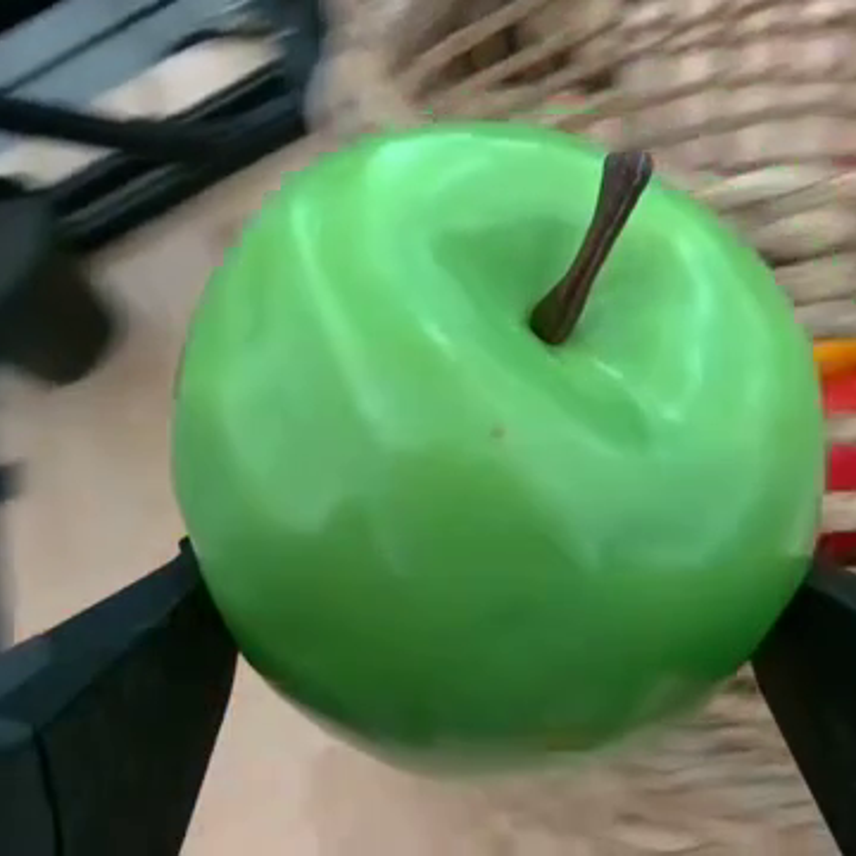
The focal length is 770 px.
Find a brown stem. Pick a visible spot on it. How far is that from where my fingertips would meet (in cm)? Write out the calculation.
Where the fingertips would meet: pixel (501, 563), depth ~ 10.9 cm
Brown stem: pixel (595, 241), depth ~ 7.6 cm
Ahead = object depth - fingertip depth = 7.6 - 10.9 = -3.3 cm
Right of the fingertips ~ 0.6 cm
Down from the fingertips ~ -3.7 cm
Distance = sqrt(ahead**2 + right**2 + down**2) = sqrt((-3.3)**2 + 0.6**2 + (-3.7)**2) = 5.0 cm
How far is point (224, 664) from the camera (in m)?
0.095
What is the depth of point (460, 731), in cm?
7.8
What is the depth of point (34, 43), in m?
0.758
